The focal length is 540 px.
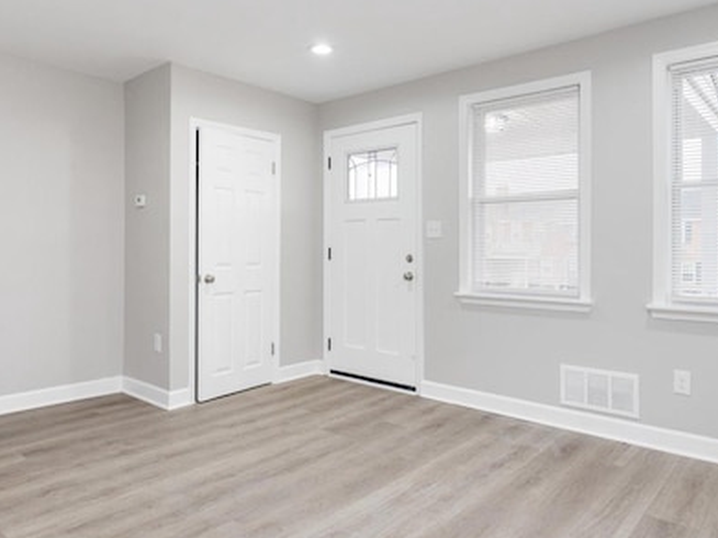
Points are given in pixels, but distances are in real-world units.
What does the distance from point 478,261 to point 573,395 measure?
1131 mm

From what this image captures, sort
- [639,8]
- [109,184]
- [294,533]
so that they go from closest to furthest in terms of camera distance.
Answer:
[294,533]
[639,8]
[109,184]

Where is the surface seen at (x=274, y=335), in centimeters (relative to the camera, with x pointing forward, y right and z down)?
(471, -73, 57)

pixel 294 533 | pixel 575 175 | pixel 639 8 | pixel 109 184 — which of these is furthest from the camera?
pixel 109 184

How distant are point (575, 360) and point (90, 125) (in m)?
3.99

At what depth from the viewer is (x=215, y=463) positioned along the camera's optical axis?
301 cm

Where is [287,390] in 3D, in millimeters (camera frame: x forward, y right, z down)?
(4507, -593, 994)

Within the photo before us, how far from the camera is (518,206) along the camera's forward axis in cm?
380

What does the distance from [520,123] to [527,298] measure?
1.24 m

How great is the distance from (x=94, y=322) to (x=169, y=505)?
227 centimetres

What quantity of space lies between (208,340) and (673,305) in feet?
10.4

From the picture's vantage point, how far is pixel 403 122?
14.3 ft

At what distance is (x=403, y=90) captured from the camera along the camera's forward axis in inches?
172

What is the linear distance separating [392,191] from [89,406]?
2.86 meters

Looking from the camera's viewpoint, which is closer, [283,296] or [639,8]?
[639,8]

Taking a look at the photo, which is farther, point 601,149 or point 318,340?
point 318,340

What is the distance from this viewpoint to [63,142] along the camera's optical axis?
4075 mm

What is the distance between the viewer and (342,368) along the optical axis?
4.92 meters

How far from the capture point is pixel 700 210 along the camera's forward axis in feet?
10.0

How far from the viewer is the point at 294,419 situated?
12.3ft

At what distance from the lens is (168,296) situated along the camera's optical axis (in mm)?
3969

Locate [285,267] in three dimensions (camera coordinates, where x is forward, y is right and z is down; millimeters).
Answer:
(4791, -653, -25)
